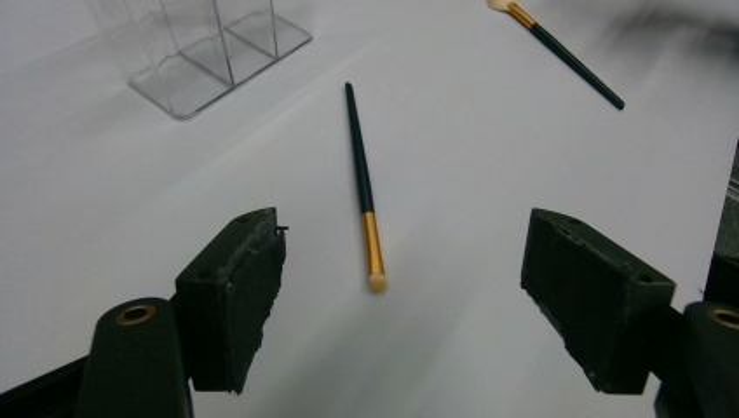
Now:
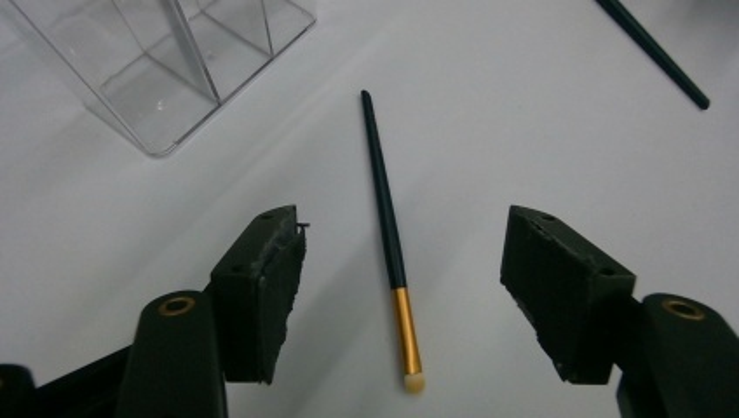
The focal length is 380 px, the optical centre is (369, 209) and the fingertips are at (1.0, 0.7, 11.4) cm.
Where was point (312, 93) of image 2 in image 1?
[307, 84]
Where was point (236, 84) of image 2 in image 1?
[247, 75]
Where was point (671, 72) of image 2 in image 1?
[590, 79]
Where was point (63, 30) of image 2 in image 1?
[119, 35]
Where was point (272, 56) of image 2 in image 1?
[277, 58]
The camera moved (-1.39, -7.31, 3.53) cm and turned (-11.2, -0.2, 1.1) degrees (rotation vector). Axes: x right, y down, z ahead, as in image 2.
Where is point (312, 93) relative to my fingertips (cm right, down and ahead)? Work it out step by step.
Match in image 1: (307, 84)
Lens distortion: small
With the camera's turn undone = (307, 84) rotated by (11.2, 0.2, -1.1) degrees = (299, -4)
Disparity in y = -4 − 93 = -97 px
Pixels from centre = -4 − 209 = -213 px
Depth = (focal length × move down − pixels from centre × move ahead) ÷ disparity = (380 × (-7.31) − (-213) × 3.53) ÷ (-97) = (-2777.8 − (-751.89)) ÷ (-97) = -2025.91 ÷ (-97) = 20.9 cm
Right of the camera = (x − centre x) × depth ÷ focal length = (312 − 369) × 20.9 ÷ 380 = -3.1 cm
Down from the camera = (y − centre y) × depth ÷ focal length = (93 − 209) × 20.9 ÷ 380 = -6.4 cm
Offset = (right, down, depth) − fingertips = (-3.1, -6.4, 20.9) − (1.0, 0.7, 11.4) = (-4.1, -7.1, 9.5) cm
If I closed now, would that point be between the fingertips? no
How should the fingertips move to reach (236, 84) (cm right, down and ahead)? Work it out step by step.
Match in image 1: (247, 75)
Lens distortion: small
With the camera's turn undone = (247, 75) rotated by (11.2, 0.2, -1.1) degrees = (233, -13)
Disparity in y = -13 − 84 = -97 px
Pixels from centre = -13 − 209 = -222 px
Depth = (focal length × move down − pixels from centre × move ahead) ÷ disparity = (380 × (-7.31) − (-222) × 3.53) ÷ (-97) = (-2777.8 − (-783.66)) ÷ (-97) = -1994.14 ÷ (-97) = 20.6 cm
Right of the camera = (x − centre x) × depth ÷ focal length = (236 − 369) × 20.6 ÷ 380 = -7.2 cm
Down from the camera = (y − centre y) × depth ÷ focal length = (84 − 209) × 20.6 ÷ 380 = -6.8 cm
Offset = (right, down, depth) − fingertips = (-7.2, -6.8, 20.6) − (1.0, 0.7, 11.4) = (-8.2, -7.5, 9.2) cm
If I closed now, would that point be between the fingertips? no
